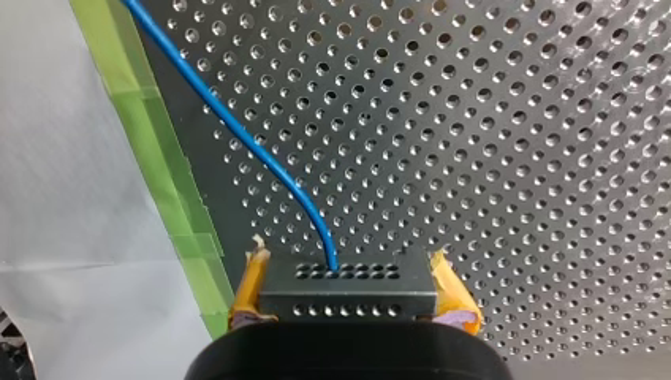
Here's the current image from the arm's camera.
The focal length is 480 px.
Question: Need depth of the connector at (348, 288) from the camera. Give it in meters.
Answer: 0.110

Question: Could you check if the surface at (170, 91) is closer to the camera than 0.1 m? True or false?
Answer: false

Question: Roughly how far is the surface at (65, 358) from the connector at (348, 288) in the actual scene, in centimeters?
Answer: 55.9

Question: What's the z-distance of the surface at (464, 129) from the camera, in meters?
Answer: 0.327

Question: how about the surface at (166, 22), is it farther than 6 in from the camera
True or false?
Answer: true

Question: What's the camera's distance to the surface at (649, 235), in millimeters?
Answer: 350

